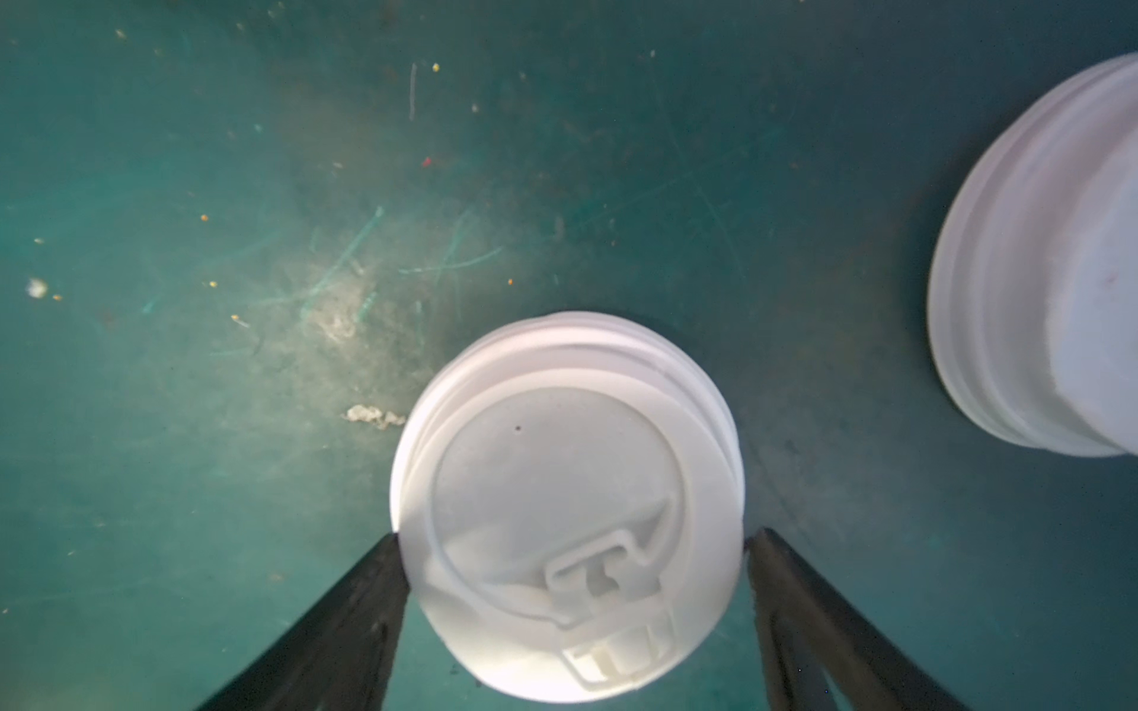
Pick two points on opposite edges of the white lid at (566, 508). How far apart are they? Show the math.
True span ≈ 7.9 cm
Opposite edges: (402, 556), (740, 458)
Span in the image = √((740 − 402)² + (556 − 458)²) = 352 px
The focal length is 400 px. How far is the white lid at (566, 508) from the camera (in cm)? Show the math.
Distance = focal length × true span ÷ span in the image = 400 × 7.9 ÷ 352 = 9.0 cm
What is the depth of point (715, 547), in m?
0.09
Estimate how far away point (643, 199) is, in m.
0.10
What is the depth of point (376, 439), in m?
0.11
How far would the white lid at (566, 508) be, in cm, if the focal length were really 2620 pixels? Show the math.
Distance = focal length × true span ÷ span in the image = 2620 × 7.9 ÷ 352 = 58.8 cm
